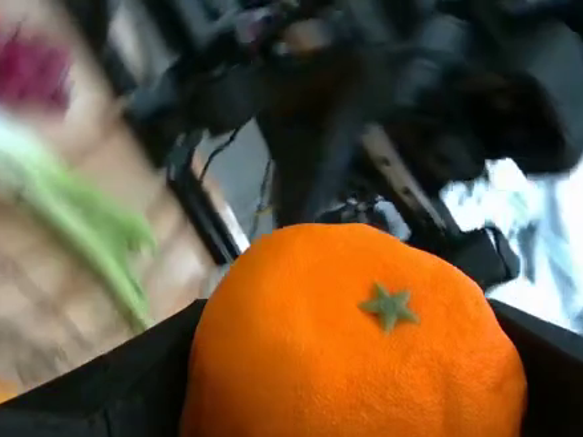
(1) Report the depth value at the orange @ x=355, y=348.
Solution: 7.3 centimeters.
